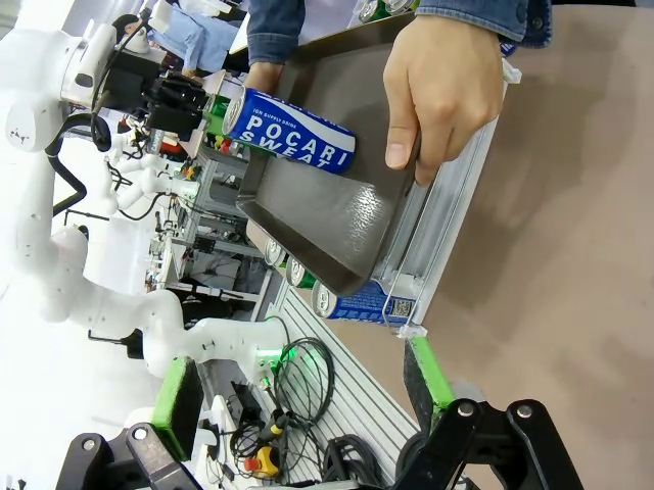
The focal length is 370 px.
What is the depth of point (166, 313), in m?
0.839
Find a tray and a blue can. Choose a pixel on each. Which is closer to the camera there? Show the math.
Tray: pixel (334, 222), depth ≈ 41.5 cm
Blue can: pixel (260, 119), depth ≈ 32.8 cm
Depths: 32.8 < 41.5
Closer to the camera: blue can
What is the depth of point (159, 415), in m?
0.099
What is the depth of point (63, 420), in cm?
144.9
